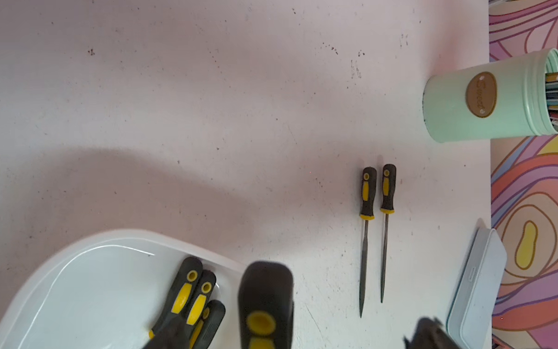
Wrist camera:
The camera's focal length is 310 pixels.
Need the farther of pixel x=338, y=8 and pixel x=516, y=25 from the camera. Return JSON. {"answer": "pixel x=516, y=25"}
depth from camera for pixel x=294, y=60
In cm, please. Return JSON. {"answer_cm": 33.1}
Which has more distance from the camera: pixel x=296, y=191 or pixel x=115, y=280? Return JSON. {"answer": "pixel x=296, y=191"}
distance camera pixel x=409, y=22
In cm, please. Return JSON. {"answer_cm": 45.3}
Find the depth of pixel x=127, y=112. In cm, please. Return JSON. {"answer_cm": 24.2}
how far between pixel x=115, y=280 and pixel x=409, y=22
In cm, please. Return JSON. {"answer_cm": 48.1}
